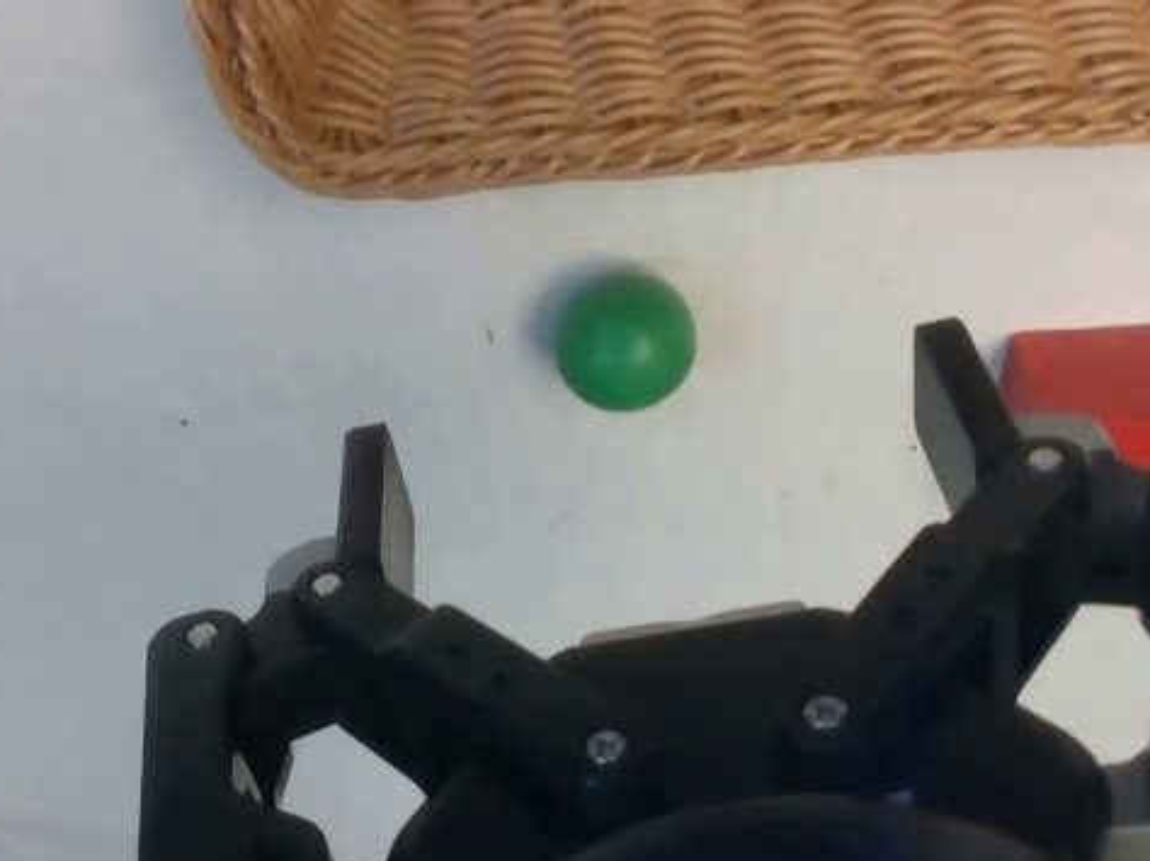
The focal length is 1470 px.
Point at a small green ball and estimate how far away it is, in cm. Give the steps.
Position in the image: (622, 335)
Edge pixels: (556, 341), (695, 341)
Span in the image = 695 − 556 = 139 px
Actual span ≈ 4.2 cm
Distance = focal length × actual span / span in the image = 1470 × 4.2 / 139 = 44.4 cm
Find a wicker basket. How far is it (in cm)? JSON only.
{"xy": [425, 124], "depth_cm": 38.0}
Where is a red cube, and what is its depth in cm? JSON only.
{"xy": [1114, 391], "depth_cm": 45.7}
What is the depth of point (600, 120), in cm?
37.6
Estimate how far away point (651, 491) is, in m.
0.532
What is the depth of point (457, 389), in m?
0.504
